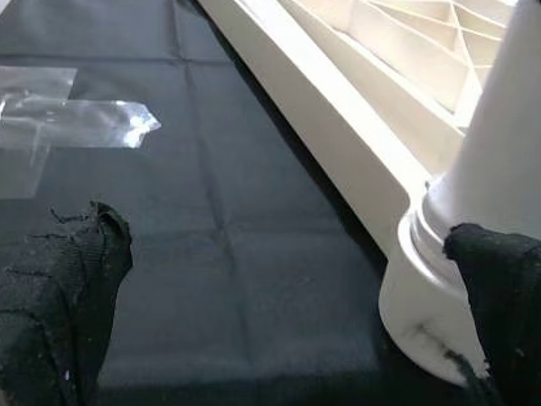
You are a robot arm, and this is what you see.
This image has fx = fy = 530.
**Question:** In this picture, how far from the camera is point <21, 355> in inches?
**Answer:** 2.5 inches.

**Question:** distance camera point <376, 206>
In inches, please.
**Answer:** 8.6 inches.

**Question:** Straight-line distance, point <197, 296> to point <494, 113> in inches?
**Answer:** 4.6 inches.

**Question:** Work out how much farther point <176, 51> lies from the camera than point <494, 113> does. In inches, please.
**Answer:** 9.8 inches.

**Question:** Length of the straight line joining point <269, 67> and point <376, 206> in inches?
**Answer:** 6.2 inches.

